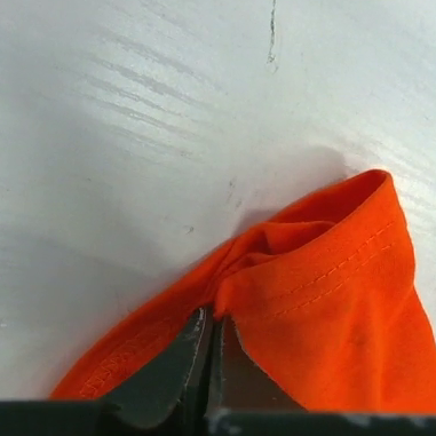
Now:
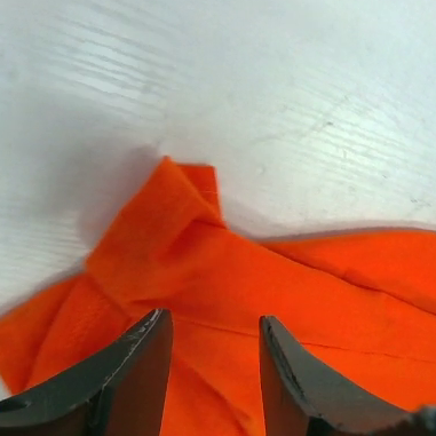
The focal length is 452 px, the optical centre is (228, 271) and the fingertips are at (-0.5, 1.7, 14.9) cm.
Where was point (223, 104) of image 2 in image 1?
[428, 235]
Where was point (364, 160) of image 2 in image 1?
out of view
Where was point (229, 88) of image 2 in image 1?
out of view
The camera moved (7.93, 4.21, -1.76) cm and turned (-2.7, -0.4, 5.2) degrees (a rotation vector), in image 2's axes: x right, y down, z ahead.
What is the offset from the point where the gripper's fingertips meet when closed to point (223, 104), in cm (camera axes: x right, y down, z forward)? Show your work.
In image 1: (428, 235)
Lens distortion: small
With the camera's turn undone = (428, 235) rotated by (2.7, 0.4, -5.2) degrees = (428, 195)
Shift in x = 428 − 223 = 205 px
Pixels from centre = 428 − 228 = 200 px
Depth = (focal length × move right − pixels from centre × move ahead) ÷ shift = (452 × 7.93 − 200 × (-1.76)) ÷ 205 = (3584.36 − (-352)) ÷ 205 = 3936.36 ÷ 205 = 19.2 cm
Right of the camera = (x − centre x) × depth ÷ focal length = (223 − 228) × 19.2 ÷ 452 = -0.2 cm
Down from the camera = (y − centre y) × depth ÷ focal length = (104 − 271) × 19.2 ÷ 452 = -7.1 cm
Offset = (right, down, depth) − fingertips = (-0.2, -7.1, 19.2) − (-0.5, 1.7, 14.9) = (0.3, -8.8, 4.3) cm
Between the fingers? no
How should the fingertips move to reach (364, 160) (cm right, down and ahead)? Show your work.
In image 1: out of view, so can't triangulate
Depth ≈ 23.2 cm
Right of the camera = (x − centre x) × depth ÷ focal length = (364 − 228) × 23.2 ÷ 452 = 7.0 cm
Down from the camera = (y − centre y) × depth ÷ focal length = (160 − 271) × 23.2 ÷ 452 = -5.7 cm
Offset = (right, down, depth) − fingertips = (7.0, -5.7, 23.2) − (-0.5, 1.7, 14.9) = (7.5, -7.4, 8.3) cm
Between the fingers? no
